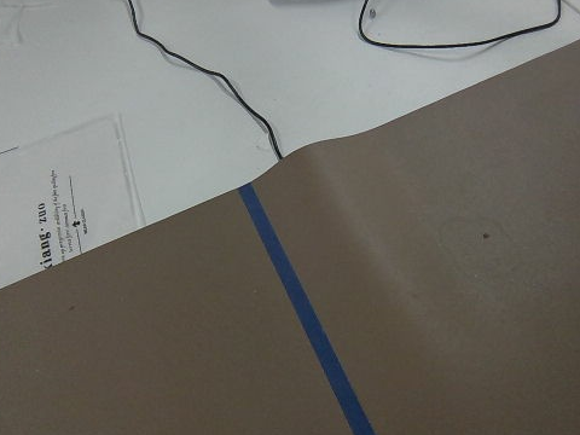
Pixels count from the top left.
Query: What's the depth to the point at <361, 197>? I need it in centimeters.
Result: 37.4 centimeters, roughly.
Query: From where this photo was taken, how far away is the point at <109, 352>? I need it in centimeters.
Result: The camera is 34.2 centimeters from the point at <109, 352>.
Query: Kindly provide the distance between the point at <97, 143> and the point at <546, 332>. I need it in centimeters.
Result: approx 47.9 centimeters
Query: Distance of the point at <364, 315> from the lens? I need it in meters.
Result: I'd estimate 0.324 meters.
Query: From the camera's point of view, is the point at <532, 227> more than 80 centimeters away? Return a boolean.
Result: false
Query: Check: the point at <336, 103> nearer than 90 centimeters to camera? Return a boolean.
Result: true
